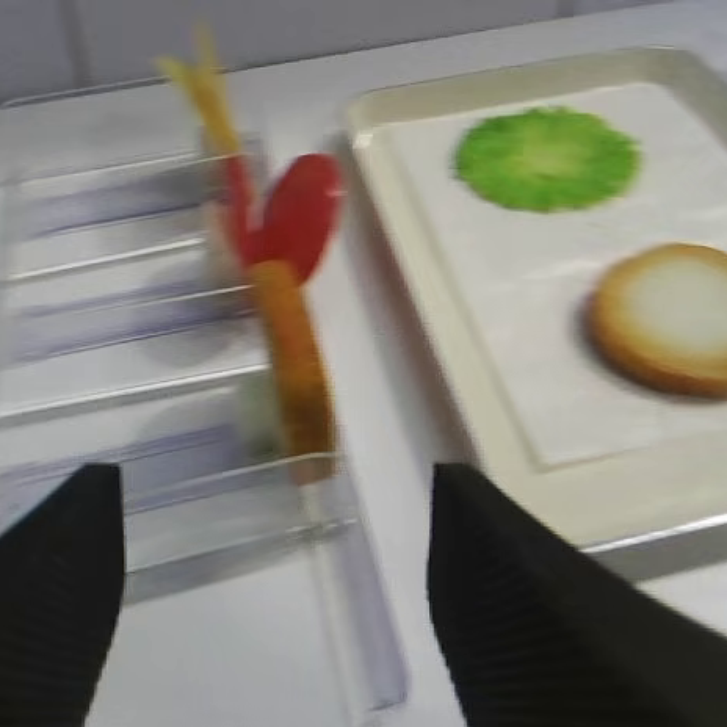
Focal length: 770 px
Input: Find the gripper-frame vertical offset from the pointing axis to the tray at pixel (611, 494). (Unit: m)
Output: 0.118 m down
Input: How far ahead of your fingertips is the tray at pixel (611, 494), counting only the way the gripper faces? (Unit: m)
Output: 0.188 m
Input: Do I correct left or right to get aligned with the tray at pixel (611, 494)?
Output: right
